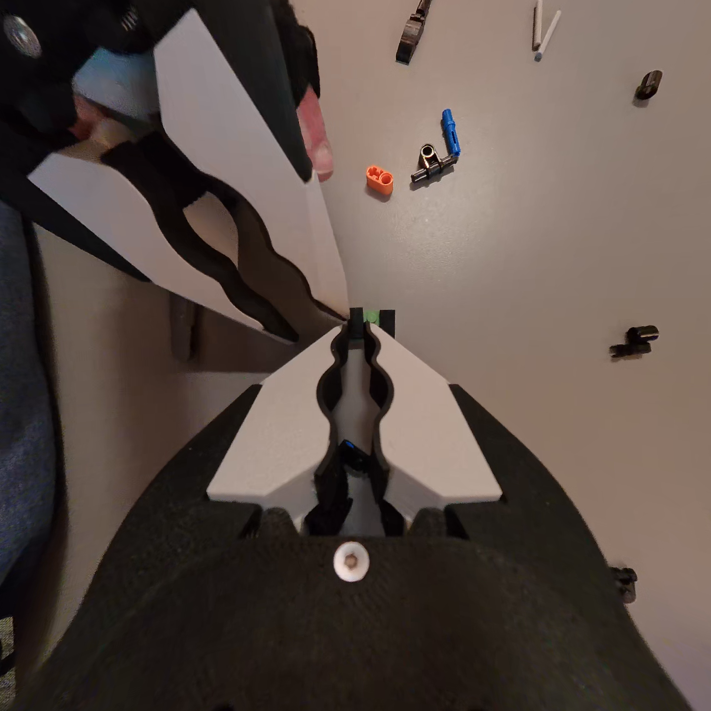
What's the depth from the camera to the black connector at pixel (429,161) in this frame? 6.1 in.
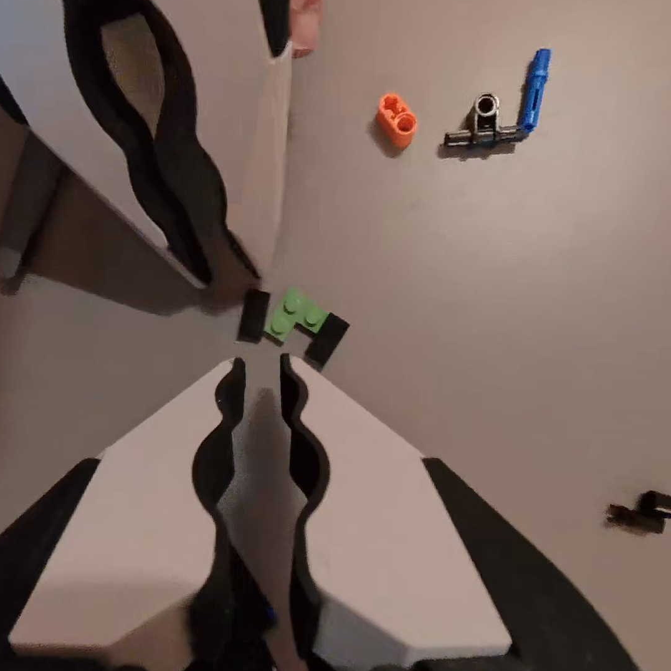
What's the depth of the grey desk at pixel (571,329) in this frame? 6.9 in.
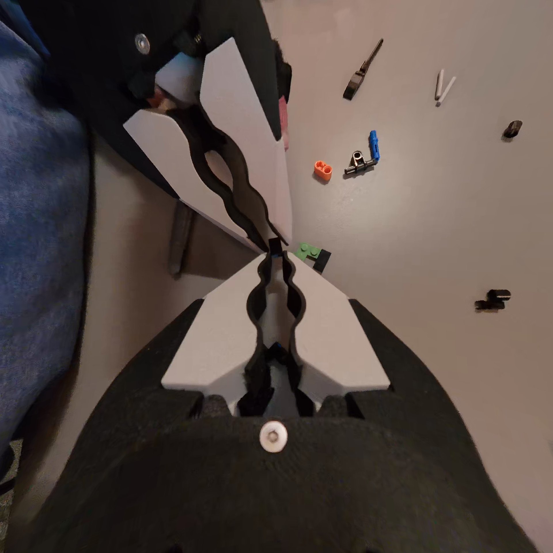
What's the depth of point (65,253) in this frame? 6.9 in.
